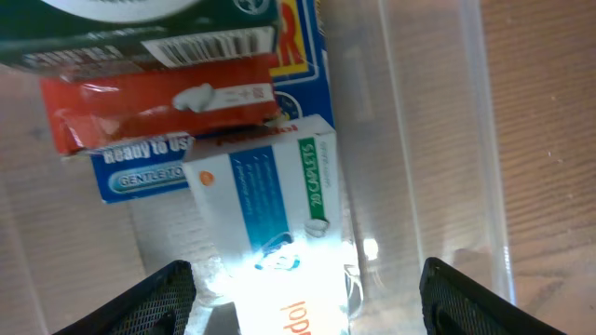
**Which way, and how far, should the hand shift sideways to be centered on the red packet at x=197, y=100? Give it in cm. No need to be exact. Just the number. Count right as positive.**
-3

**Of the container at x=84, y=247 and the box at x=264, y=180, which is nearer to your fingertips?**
box

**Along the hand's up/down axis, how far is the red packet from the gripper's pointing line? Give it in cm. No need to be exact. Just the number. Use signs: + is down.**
-5

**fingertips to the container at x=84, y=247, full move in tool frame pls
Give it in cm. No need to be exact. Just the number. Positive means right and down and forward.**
(-11, 3, 5)

